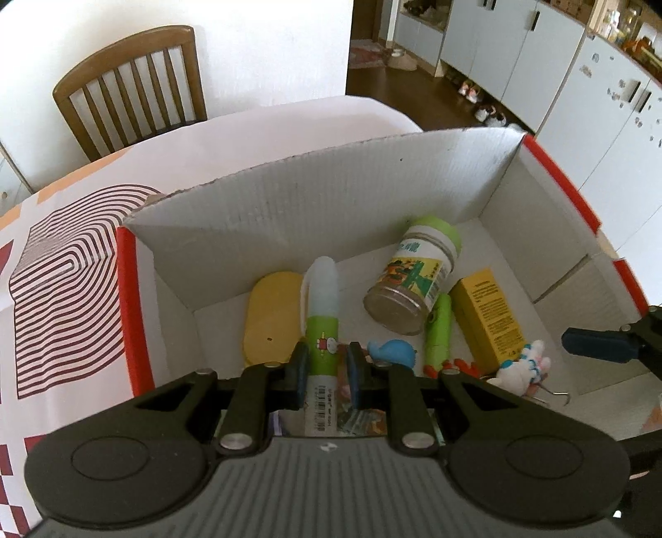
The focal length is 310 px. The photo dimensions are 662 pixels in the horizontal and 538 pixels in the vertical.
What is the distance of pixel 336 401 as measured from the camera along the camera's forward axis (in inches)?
6.44

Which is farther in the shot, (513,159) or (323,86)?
(323,86)

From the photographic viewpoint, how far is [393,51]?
200.5 cm

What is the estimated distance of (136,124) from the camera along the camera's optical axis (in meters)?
0.80

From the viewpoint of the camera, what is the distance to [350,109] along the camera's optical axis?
35.8 cm

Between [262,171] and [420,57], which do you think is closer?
[262,171]

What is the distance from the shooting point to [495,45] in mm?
1324

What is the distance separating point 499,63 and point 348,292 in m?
2.08

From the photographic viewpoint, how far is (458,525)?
34 millimetres

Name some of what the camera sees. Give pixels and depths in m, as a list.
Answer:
- wooden chair [132, 86]: 0.689 m
- open white cardboard box [331, 198]: 0.183 m
- yellow oval case [271, 318]: 0.200 m

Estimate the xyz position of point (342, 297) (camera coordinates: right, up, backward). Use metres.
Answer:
(0.012, -0.016, -0.232)

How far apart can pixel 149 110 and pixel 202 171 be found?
0.80 metres

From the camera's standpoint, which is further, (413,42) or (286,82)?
(413,42)

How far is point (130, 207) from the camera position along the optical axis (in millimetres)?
258

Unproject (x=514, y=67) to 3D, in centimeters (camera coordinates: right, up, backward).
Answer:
(113.8, 127.1, -130.5)

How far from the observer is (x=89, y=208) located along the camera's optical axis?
0.27 m

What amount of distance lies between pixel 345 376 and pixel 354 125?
291 millimetres

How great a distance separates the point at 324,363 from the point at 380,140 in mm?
129
